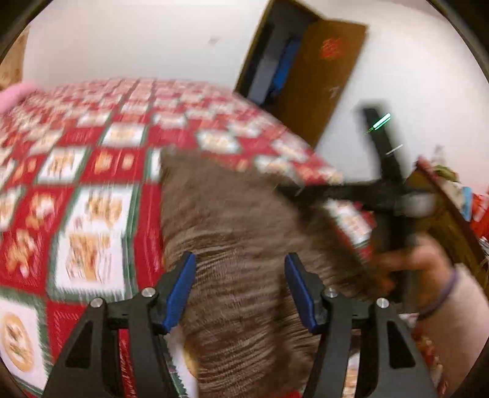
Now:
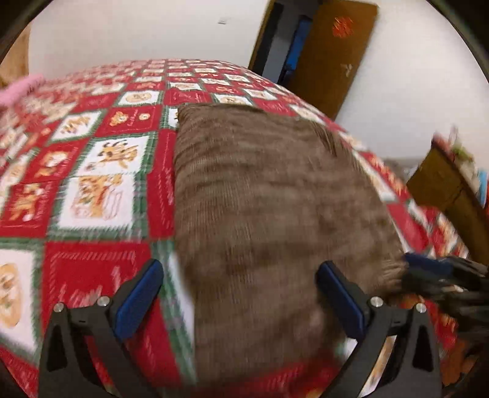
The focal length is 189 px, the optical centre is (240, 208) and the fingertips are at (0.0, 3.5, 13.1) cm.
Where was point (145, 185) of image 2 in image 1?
[132, 248]
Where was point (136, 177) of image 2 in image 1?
[123, 239]
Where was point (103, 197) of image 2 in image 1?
[94, 259]
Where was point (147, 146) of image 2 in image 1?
[131, 201]
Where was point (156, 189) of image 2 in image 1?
[143, 254]
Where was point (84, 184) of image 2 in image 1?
[74, 242]
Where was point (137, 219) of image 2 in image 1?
[129, 284]
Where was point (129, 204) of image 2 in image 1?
[119, 269]
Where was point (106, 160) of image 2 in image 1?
[93, 217]
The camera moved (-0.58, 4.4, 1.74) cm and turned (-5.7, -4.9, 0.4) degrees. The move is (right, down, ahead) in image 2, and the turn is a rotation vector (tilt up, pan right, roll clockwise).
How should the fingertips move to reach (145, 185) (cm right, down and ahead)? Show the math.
Match in image 1: (132, 248)
Lens distortion: too large to triangulate
Depth ≈ 15.2 cm
Right of the camera ≈ -8.4 cm
Down from the camera ≈ -2.1 cm
From the fingertips = (right, down, depth) - fingertips = (-8.4, -2.1, 15.2) - (0.0, 3.5, 13.1) = (-8.4, -5.6, 2.1) cm
If I closed now, would that point be between the fingertips? no
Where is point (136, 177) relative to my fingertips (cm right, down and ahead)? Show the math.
Match in image 1: (123, 239)
Lens distortion: too large to triangulate
Depth ≈ 15.4 cm
Right of the camera ≈ -9.7 cm
Down from the camera ≈ -2.9 cm
From the fingertips = (right, down, depth) - fingertips = (-9.7, -2.9, 15.4) - (0.0, 3.5, 13.1) = (-9.7, -6.4, 2.3) cm
If I closed now, would that point be between the fingertips? no
